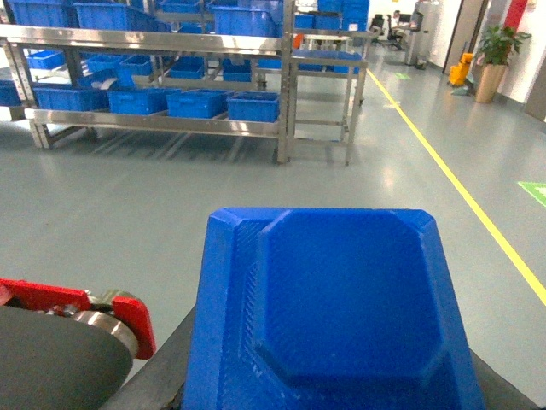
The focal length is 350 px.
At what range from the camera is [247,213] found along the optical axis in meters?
0.07

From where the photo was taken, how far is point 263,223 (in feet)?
0.22

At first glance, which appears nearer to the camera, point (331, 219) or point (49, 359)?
point (331, 219)

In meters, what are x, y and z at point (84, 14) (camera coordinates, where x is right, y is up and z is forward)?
(-1.243, 1.261, 2.184)

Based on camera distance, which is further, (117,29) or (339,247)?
(117,29)

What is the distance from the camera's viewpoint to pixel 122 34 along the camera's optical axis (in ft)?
7.23

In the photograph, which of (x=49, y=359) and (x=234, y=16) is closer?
(x=49, y=359)

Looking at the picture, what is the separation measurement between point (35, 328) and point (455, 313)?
40.8 centimetres

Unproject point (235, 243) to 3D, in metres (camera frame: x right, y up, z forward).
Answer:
(-0.008, -0.006, 0.065)

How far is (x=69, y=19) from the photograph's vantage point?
7.365ft

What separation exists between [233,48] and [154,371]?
2.39m

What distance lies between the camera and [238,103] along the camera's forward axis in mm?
2410

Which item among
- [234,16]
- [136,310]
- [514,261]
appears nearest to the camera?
[136,310]

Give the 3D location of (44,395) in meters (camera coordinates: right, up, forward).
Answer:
(-0.200, -0.155, 0.291)

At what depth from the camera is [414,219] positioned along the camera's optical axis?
6.8cm

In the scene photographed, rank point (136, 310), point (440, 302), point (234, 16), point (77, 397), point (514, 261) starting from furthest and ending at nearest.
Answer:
point (234, 16), point (514, 261), point (136, 310), point (77, 397), point (440, 302)

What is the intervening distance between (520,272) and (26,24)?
10.661ft

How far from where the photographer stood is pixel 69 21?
2.25m

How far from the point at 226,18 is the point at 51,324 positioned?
220.5cm

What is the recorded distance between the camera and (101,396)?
1.064 feet

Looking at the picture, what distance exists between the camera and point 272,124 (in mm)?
2434

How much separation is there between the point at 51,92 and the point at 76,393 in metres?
2.79

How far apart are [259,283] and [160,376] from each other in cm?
2.8
